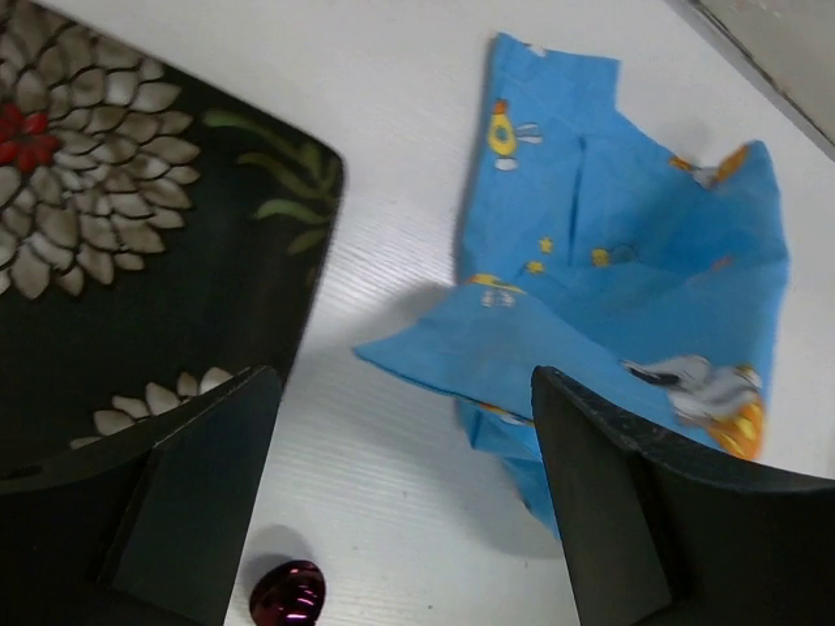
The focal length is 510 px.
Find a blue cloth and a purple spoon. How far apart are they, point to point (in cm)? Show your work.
Blue cloth: pixel (624, 266), depth ≈ 34.7 cm
Purple spoon: pixel (288, 599), depth ≈ 25.1 cm
Gap in the image plane ≈ 26.8 cm
Depth gap = 34.7 − 25.1 = 9.6 cm
Total distance = √(gap in the image plane² + depth gap²) = √(26.8² + 9.6²) = 28.5 cm
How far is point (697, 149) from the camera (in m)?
0.418
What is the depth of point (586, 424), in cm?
10.0
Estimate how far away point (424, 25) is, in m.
0.312
